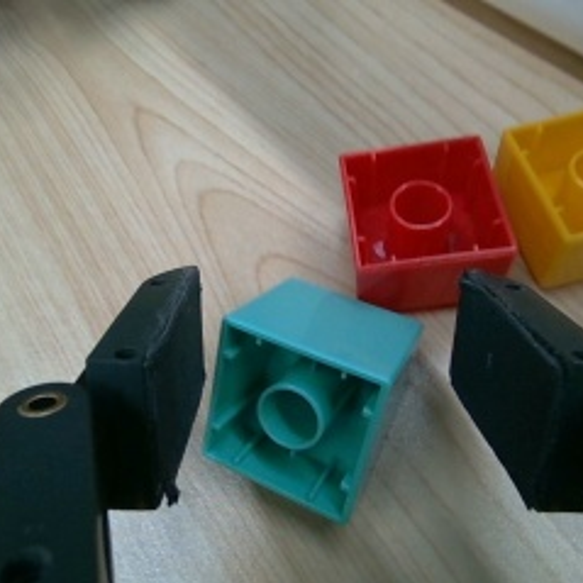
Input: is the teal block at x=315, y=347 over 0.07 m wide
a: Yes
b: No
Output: b
